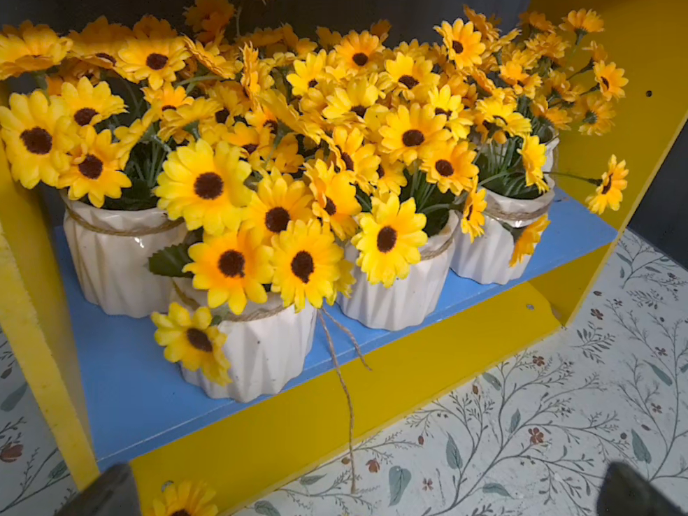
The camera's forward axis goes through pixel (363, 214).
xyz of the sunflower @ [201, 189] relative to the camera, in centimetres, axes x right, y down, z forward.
(-6.8, -1.1, 19.3)
